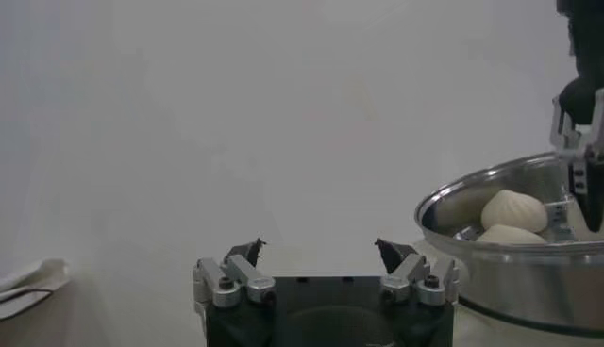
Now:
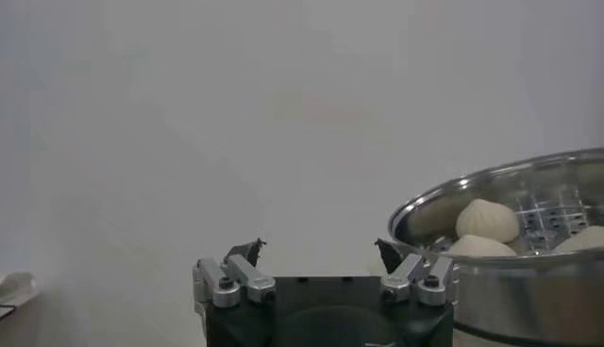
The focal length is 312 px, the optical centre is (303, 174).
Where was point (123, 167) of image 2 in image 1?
[148, 158]
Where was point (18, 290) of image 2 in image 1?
[52, 276]
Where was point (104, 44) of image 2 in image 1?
[130, 38]
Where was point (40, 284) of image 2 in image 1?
[71, 271]
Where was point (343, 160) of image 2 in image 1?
[364, 152]
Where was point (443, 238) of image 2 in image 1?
[469, 228]
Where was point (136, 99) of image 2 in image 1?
[161, 92]
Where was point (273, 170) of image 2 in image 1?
[294, 162]
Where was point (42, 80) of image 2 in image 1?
[72, 74]
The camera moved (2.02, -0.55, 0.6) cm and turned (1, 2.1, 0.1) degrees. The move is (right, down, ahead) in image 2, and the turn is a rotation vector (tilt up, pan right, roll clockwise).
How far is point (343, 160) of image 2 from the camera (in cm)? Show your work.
Same point in image 1: (364, 152)
Lens distortion: small
Corrected for the turn = (364, 152) rotated by (-1, -2.1, -0.1) degrees = (352, 157)
Parallax in x = 352 - 343 = 9 px, too small to triangulate
Depth ≈ 67.2 cm
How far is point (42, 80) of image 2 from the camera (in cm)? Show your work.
Same point in image 1: (72, 74)
Lens distortion: small
Corrected for the turn = (72, 74) rotated by (-1, -2.1, -0.1) degrees = (55, 78)
Parallax in x = 55 - 42 = 13 px
Pixels from centre = 55 - 303 = -248 px
Depth = (focal length * move right - pixels from centre * move ahead) / parallax = (312 * 2.02 - (-248) * 0.6) / 13 = (630.24 - (-148.8)) / 13 = 779.04 / 13 = 59.9 cm
